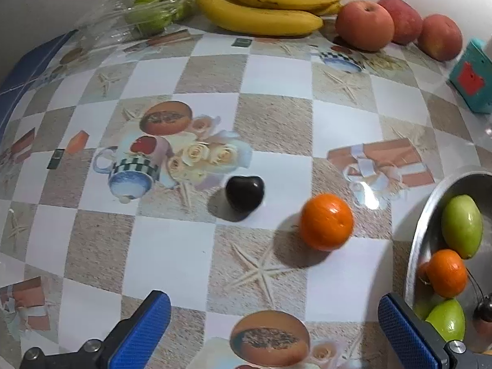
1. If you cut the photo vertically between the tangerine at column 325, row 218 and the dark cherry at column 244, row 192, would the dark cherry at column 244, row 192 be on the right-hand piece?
No
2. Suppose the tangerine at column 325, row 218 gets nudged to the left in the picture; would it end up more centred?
Yes
